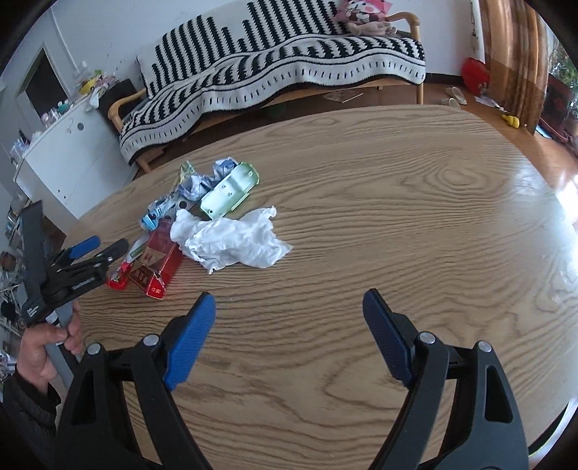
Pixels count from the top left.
Which has the larger distance to the camera, the point at (122,156) or the point at (290,363)? Answer in a sentence. For the point at (122,156) versus the point at (290,363), the deeper object is the point at (122,156).
How far away from the viewer does the point at (465,203) sit (cm)? Answer in a sentence. The photo places the point at (465,203) at a depth of 17.9cm.
Which sits closer to the camera, the point at (142,165) or the point at (288,425), in this frame? Answer in a sentence. For the point at (142,165) versus the point at (288,425), closer to the camera is the point at (288,425).
Estimate the distance that separates the point at (312,103) and the point at (290,363). [cm] Answer in a sentence. The Euclidean distance from the point at (312,103) to the point at (290,363) measures 158.2cm.
Is the point at (275,210) nearer than 13cm to the camera or not? Reply YES or NO. NO
